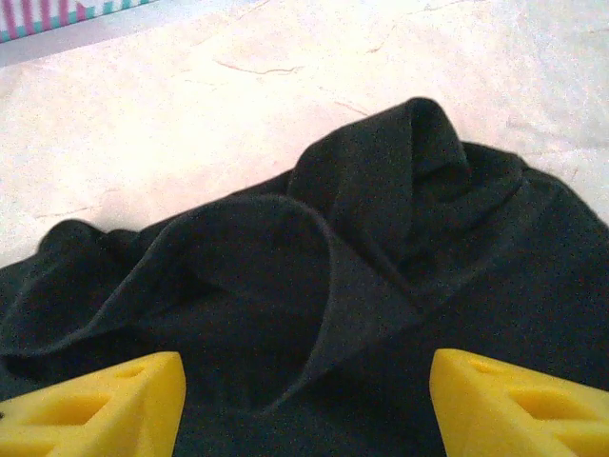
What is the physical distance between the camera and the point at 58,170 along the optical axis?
0.20 metres

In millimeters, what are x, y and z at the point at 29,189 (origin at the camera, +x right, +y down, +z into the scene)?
(-147, -22, 202)

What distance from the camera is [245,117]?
178mm

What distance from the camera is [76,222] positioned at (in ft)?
0.55

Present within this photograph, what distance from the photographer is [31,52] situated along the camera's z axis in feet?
0.71

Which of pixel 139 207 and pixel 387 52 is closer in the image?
pixel 387 52

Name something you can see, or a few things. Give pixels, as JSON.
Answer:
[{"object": "fabric", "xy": [362, 277]}]

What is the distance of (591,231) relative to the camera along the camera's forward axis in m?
0.13

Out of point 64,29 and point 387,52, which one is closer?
point 387,52

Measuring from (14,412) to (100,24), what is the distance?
8.48 inches

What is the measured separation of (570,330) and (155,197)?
0.18 meters

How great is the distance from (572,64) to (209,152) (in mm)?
159

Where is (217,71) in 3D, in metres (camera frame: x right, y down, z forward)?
(-0.041, -0.078, 0.183)

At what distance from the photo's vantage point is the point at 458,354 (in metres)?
0.09

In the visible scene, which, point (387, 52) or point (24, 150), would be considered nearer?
point (387, 52)

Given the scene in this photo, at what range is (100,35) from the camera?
8.12 inches

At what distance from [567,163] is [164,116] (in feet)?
0.60

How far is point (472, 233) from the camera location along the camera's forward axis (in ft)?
0.45
